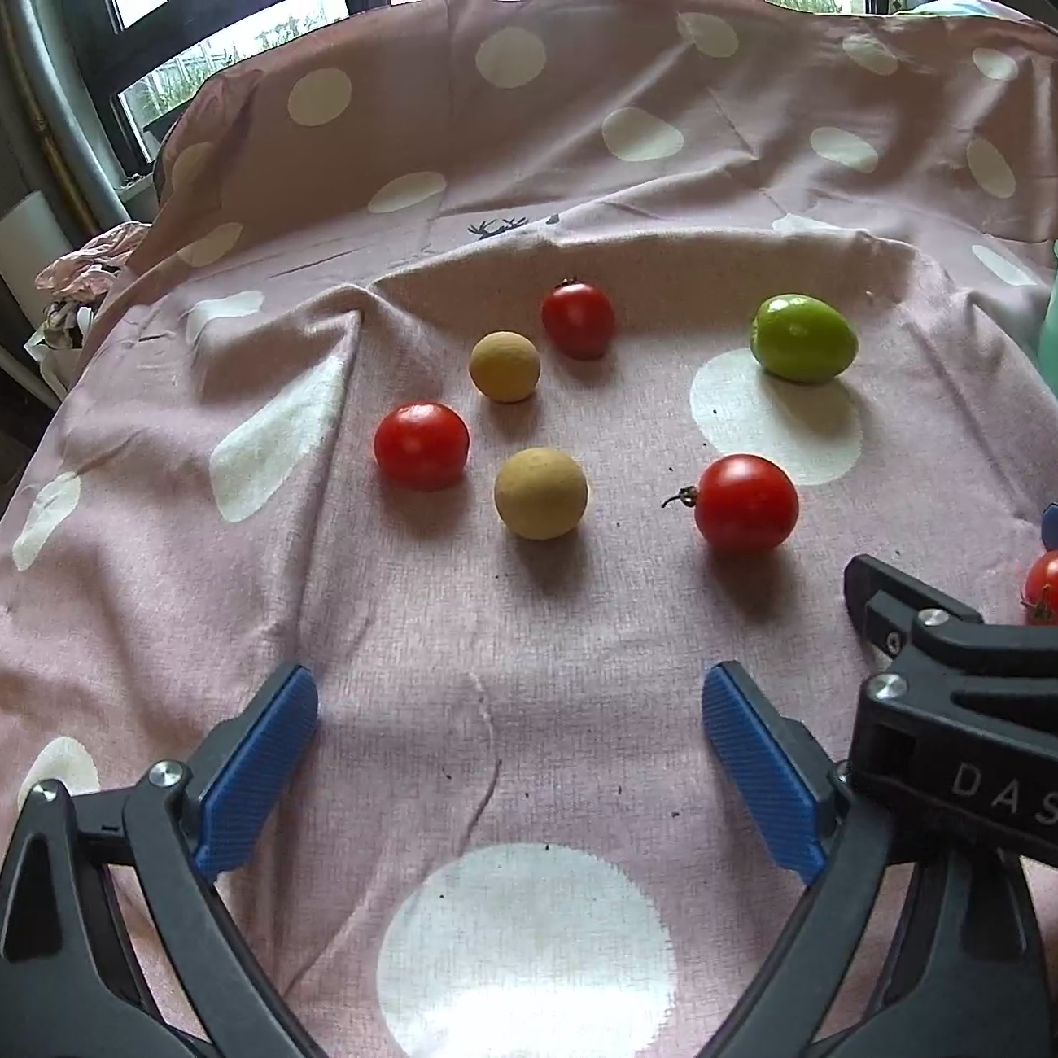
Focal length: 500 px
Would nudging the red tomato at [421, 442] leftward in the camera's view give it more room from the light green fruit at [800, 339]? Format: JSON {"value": "yes"}
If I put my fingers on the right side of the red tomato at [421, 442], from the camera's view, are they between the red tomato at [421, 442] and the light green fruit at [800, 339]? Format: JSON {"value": "yes"}
